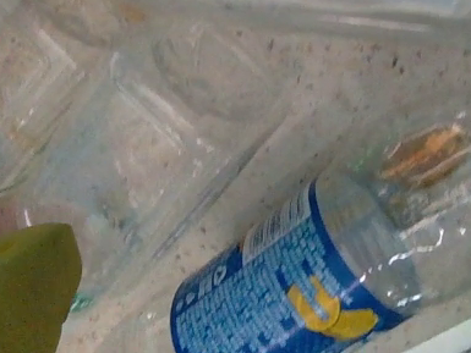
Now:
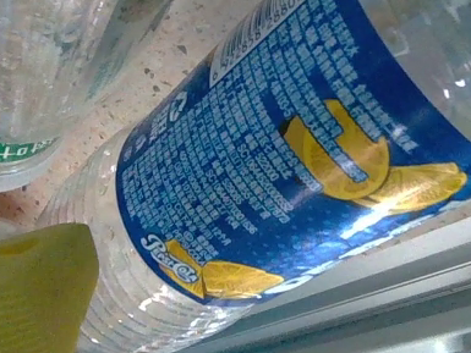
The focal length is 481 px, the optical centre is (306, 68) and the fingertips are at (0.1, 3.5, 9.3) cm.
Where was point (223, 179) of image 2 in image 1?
[249, 321]
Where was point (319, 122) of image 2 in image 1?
[306, 287]
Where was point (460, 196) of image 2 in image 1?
[376, 329]
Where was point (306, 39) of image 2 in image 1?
[300, 245]
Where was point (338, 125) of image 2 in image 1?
[315, 289]
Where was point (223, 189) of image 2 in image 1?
[248, 327]
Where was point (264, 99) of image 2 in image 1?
[277, 274]
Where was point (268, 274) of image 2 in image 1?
out of view
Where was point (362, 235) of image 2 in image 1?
out of view
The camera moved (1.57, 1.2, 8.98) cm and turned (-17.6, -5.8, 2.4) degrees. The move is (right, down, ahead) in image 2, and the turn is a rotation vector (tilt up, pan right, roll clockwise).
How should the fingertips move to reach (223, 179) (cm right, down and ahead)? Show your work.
Same point in image 1: (249, 321)
Lens distortion: small
With the camera's turn undone = (249, 321) rotated by (17.6, 5.8, -2.4) degrees = (308, 154)
Shift in x = 308 − 223 = 85 px
Pixels from centre = 308 − 306 = 2 px
Depth = (focal length × move right − pixels from centre × move ahead) ÷ shift = (481 × 1.57 − 2 × 8.98) ÷ 85 = (755.17 − 17.96) ÷ 85 = 737.21 ÷ 85 = 8.7 cm
Right of the camera = (x − centre x) × depth ÷ focal length = (223 − 306) × 8.7 ÷ 481 = -1.5 cm
Down from the camera = (y − centre y) × depth ÷ focal length = (179 − 68) × 8.7 ÷ 481 = 2.0 cm
From the fingertips = (right, down, depth) − fingertips = (-1.5, 2.0, 8.7) − (0.1, 3.5, 9.3) = (-1.6, -1.5, -0.6) cm
Is that point where the fingertips would close? maybe
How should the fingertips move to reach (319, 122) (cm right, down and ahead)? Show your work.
Same point in image 1: (306, 287)
Lens distortion: small
With the camera's turn undone = (306, 287) rotated by (17.6, 5.8, -2.4) degrees = (359, 126)
Shift in x = 359 − 319 = 40 px
Pixels from centre = 359 − 306 = 53 px
Depth = (focal length × move right − pixels from centre × move ahead) ÷ shift = (481 × 1.57 − 53 × 8.98) ÷ 40 = (755.17 − 475.94) ÷ 40 = 279.23 ÷ 40 = 7.0 cm
Right of the camera = (x − centre x) × depth ÷ focal length = (319 − 306) × 7.0 ÷ 481 = 0.2 cm
Down from the camera = (y − centre y) × depth ÷ focal length = (122 − 68) × 7.0 ÷ 481 = 0.8 cm
From the fingertips = (right, down, depth) − fingertips = (0.2, 0.8, 7.0) − (0.1, 3.5, 9.3) = (0.1, -2.7, -2.3) cm
Is that point where the fingertips would close? no
